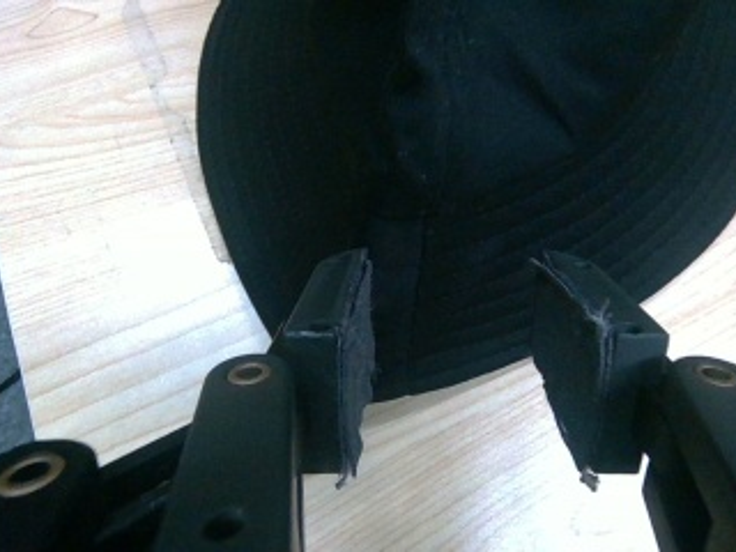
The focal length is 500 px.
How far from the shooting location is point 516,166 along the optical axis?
150mm

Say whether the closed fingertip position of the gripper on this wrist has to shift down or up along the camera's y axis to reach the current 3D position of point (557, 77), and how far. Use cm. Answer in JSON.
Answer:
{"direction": "up", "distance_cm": 6.6}

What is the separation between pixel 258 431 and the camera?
0.063 meters

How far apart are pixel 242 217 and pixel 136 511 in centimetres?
14.1

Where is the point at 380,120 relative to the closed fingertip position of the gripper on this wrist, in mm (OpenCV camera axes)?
(-15, -51, 30)

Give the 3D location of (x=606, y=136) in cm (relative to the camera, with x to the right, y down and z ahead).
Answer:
(8.2, -4.8, 16.6)

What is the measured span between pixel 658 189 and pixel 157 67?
22.1 cm

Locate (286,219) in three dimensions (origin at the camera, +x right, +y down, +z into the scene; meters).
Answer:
(-0.030, -0.021, 0.190)

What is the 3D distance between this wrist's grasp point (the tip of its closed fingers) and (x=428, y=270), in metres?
0.040

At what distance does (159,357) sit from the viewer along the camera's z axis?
0.614 ft

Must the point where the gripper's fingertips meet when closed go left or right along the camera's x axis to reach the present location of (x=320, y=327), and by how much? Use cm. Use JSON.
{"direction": "left", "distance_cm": 2.6}

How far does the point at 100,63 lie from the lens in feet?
0.769

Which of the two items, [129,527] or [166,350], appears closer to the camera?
[129,527]

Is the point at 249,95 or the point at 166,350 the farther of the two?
the point at 249,95

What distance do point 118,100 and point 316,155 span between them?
0.330 ft

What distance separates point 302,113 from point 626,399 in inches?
6.55

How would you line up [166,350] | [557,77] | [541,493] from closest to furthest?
[557,77], [541,493], [166,350]

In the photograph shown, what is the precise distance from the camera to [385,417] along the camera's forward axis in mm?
176

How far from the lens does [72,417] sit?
0.182m

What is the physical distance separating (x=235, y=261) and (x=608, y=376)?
5.84 inches

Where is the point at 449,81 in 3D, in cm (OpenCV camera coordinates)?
(2.2, -5.2, 13.2)

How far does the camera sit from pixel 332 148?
19.3 cm

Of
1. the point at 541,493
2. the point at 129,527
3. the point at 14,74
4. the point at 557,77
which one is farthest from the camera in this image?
the point at 14,74

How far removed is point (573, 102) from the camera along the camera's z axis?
14.9 centimetres

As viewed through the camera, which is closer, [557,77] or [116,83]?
[557,77]

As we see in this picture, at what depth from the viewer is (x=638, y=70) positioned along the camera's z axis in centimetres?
15.6
